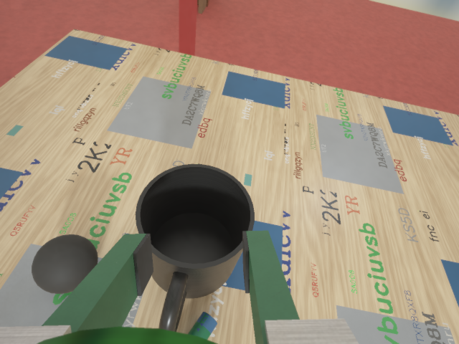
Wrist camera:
closer to the fingers: pixel (297, 208) or the ball
Answer in a sentence. Pretty sure it's the ball.
By how much should the gripper move forward to bring its tips level with the mug? (in centimetres) Tell me briefly. 10.9 cm from the fingertips.
For the fingers to point straight at pixel (166, 319), how much horizontal and vertical travel is needed? (in centimetres) Answer in a sentence. Move 2.0 cm left and 4.7 cm down.
